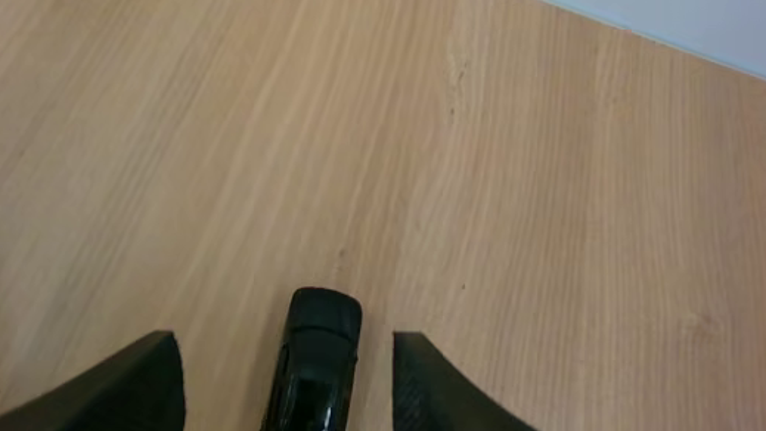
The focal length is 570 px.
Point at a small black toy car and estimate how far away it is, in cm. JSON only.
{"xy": [309, 388], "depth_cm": 18.8}
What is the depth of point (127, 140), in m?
0.236
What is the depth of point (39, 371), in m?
0.194
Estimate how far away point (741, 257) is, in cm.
27.3
